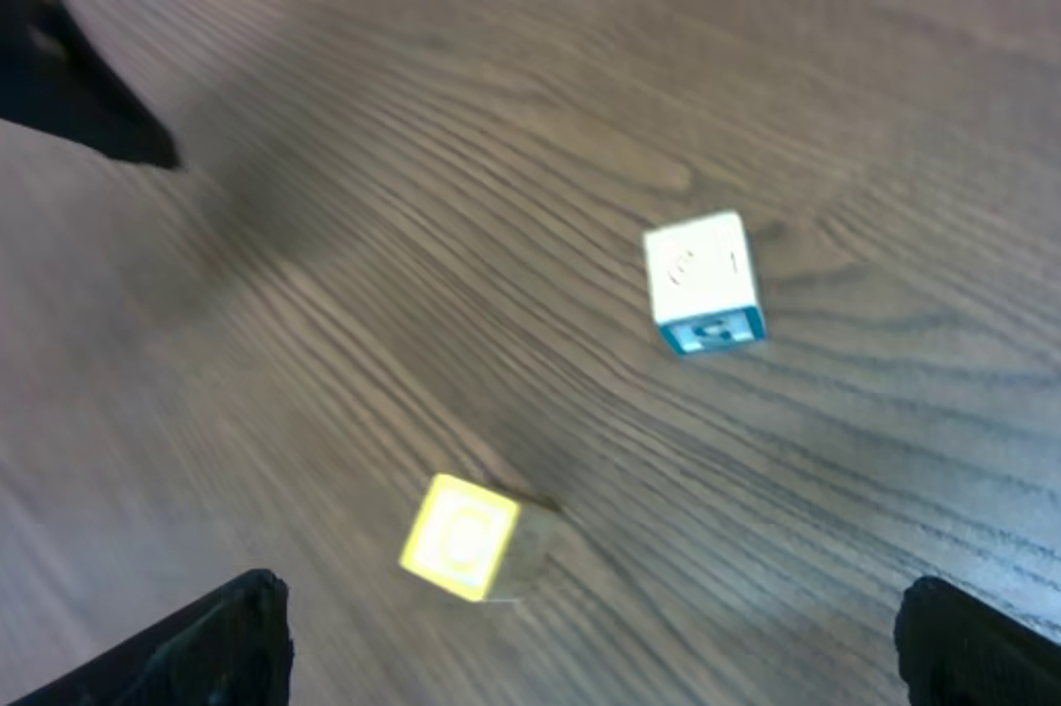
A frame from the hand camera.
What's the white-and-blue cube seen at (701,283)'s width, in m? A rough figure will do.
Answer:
It's about 0.03 meters across.
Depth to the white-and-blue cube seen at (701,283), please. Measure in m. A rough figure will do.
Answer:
The depth is 0.19 meters.
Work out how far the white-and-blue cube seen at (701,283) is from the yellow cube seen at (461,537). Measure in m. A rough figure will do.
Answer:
Around 0.10 meters.
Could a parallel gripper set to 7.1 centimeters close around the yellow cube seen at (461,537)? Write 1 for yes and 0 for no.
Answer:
1
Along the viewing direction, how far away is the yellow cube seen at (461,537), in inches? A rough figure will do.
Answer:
I'd say 8 inches.
